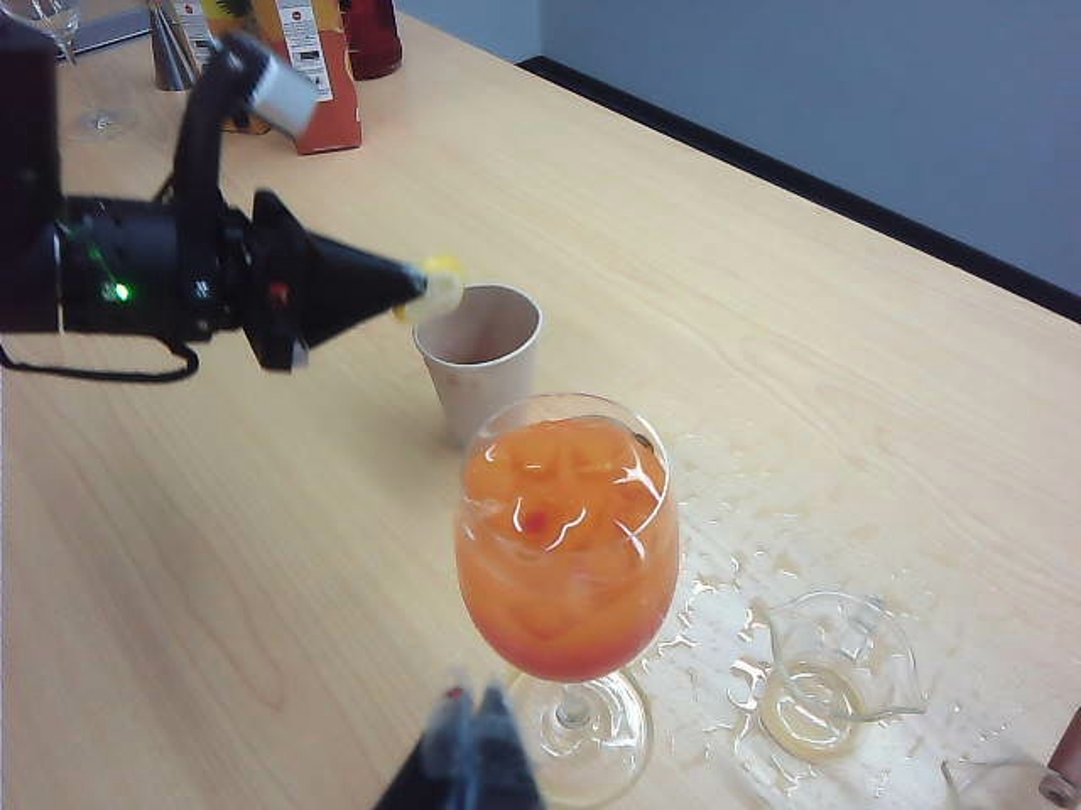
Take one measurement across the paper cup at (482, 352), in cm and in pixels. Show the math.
Actual size: about 7.6 cm
Opposite edges: (437, 388), (540, 309)
Size in the image = sqrt((540 - 437)^2 + (388 - 309)^2) = 130 px
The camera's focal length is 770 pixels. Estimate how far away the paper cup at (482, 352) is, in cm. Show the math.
Depth = focal length * actual size / size in the image = 770 * 7.6 / 130 = 45.0 cm
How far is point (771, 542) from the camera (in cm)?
44.5
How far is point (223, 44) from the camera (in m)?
0.30
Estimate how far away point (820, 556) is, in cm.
43.8
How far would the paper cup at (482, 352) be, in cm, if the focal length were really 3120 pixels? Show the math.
Depth = focal length * actual size / size in the image = 3120 * 7.6 / 130 = 182.4 cm
